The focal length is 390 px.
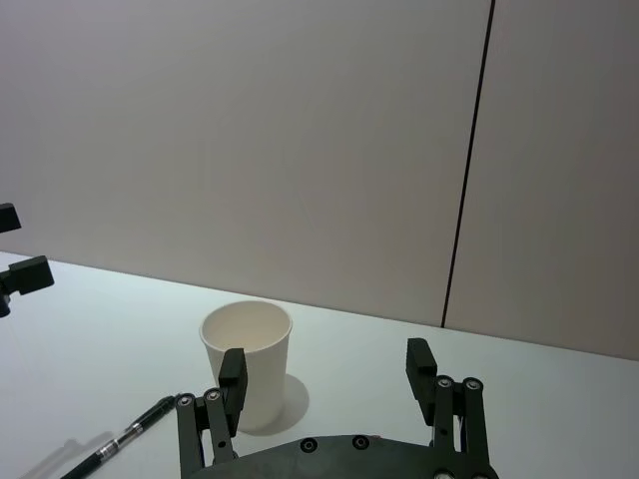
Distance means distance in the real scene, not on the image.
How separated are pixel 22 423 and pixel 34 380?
61mm

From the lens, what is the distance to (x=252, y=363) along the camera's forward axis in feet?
1.157

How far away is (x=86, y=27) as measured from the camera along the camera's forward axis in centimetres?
53.5

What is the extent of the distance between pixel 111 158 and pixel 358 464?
2.079ft

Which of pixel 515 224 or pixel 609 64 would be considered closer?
pixel 609 64

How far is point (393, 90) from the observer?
17.89 inches

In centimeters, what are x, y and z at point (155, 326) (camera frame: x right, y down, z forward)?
(-22.9, 12.3, 55.2)

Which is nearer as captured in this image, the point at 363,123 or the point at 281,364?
the point at 281,364

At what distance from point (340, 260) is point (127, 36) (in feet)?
1.385

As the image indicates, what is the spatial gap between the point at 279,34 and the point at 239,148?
154 millimetres

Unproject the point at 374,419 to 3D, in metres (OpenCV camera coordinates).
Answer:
(0.061, 0.191, 0.416)

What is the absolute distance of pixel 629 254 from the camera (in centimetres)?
44.6

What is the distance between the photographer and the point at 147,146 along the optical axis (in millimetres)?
585

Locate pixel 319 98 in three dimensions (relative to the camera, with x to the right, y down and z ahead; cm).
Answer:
(0.2, -17.5, 48.4)

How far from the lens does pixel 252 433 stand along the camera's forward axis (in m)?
0.397

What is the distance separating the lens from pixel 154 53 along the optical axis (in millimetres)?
524

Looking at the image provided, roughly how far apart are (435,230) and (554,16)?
9.99 inches

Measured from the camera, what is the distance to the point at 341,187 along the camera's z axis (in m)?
0.521

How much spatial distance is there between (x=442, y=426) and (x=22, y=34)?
2.421 ft

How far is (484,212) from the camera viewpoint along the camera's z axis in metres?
0.477

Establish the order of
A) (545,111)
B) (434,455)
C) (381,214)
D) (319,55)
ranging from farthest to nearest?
(381,214), (319,55), (545,111), (434,455)

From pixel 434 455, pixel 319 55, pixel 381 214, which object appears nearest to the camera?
pixel 434 455
